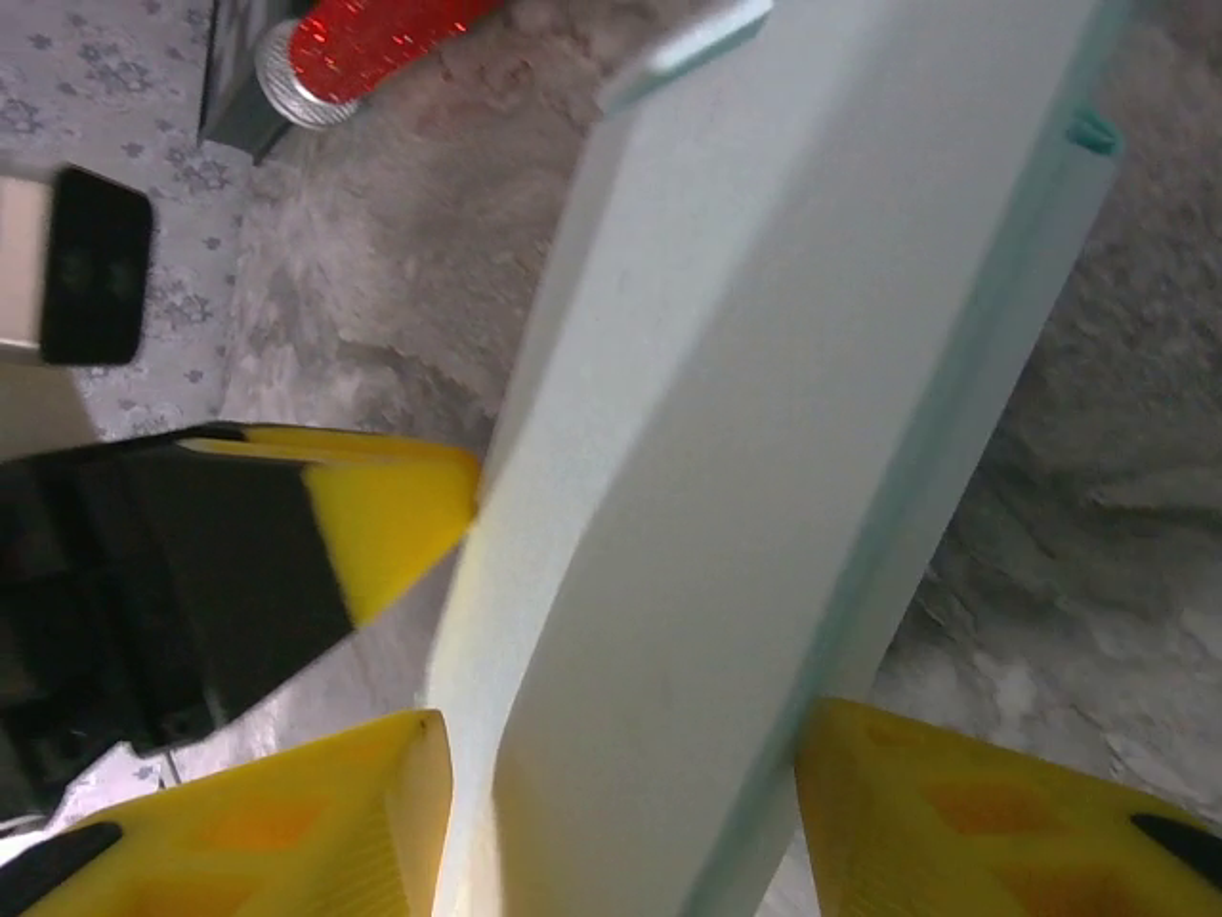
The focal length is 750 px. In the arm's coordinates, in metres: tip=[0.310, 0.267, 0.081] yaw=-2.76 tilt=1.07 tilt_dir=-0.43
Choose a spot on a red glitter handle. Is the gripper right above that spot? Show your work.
Red glitter handle: pixel (350, 42)
Where the gripper would land: (905, 706)
Gap right in the picture ~ -0.198 m
Gap up in the picture ~ 0.266 m
Picture right, in the arm's axes = (cos(yaw), sin(yaw)) = (cos(-2.76), sin(-2.76)) = (-0.928, -0.372)
Picture up, in the arm's axes = (-sin(yaw), cos(yaw)) = (0.372, -0.928)
Move = gap right * picture right + gap up * picture up = -0.198 * (-0.928, -0.372) + 0.266 * (0.372, -0.928) = (0.283, -0.173) m
Goal = tip + move = (0.310, 0.267) + (0.283, -0.173) = (0.593, 0.094) m
Distance to move = sqrt(0.283**2 + (-0.173)**2) = 0.332 m
Lined up (within 0.02 m)? 0.332 >= 0.02, so no
